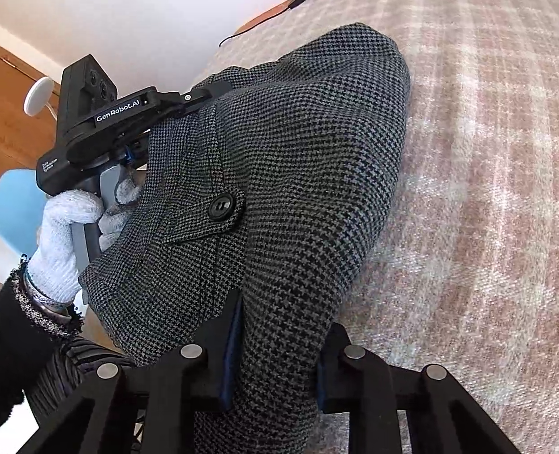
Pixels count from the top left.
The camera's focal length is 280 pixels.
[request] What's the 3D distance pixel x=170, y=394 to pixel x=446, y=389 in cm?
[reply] 7.8 centimeters.
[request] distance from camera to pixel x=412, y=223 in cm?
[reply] 14.1 centimeters.
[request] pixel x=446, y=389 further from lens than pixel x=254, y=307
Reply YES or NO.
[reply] NO.
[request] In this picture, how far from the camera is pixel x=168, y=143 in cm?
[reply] 20.3 centimeters.
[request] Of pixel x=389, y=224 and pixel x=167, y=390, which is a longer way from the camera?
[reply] Pixel x=389, y=224.
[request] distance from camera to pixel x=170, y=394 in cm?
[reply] 5.9 centimeters.
